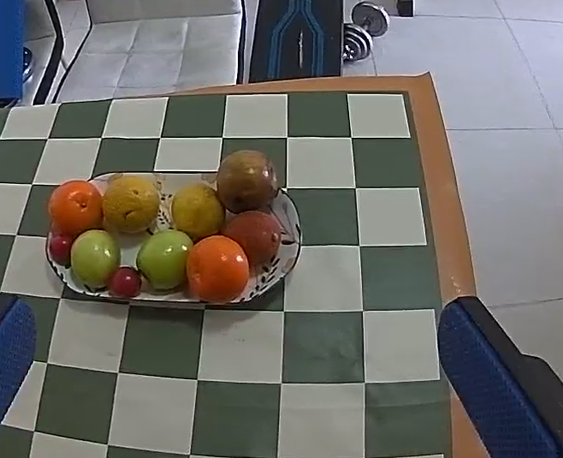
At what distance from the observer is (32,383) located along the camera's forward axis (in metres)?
0.490

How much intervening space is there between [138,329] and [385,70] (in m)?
1.460

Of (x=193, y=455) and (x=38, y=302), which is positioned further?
(x=38, y=302)

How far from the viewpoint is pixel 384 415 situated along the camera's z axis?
1.565 ft

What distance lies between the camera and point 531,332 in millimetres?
1249

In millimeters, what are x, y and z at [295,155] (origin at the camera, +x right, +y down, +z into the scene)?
(17, -88, 633)

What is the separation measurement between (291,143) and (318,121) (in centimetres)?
4.9

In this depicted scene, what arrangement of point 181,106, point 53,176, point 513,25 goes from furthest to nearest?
point 513,25 > point 181,106 > point 53,176

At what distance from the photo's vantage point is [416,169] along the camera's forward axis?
2.033 feet

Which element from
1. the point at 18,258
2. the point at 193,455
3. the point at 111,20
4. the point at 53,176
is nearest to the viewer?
the point at 193,455

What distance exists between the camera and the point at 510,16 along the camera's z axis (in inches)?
74.68

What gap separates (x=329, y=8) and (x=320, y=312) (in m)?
1.391

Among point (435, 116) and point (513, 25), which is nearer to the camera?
point (435, 116)

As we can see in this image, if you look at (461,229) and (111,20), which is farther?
(111,20)

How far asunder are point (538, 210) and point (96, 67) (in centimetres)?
128.3

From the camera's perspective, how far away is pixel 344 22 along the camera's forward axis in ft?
5.833

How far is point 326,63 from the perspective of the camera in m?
1.583

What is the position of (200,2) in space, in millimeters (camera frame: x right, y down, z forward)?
(-196, -555, 1208)

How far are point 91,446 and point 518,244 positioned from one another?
1259 millimetres

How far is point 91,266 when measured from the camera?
50.5 cm

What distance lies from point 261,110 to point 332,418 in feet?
1.293

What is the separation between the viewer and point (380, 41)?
1815 mm

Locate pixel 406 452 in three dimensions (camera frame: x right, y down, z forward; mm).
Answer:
(120, 212, 458)
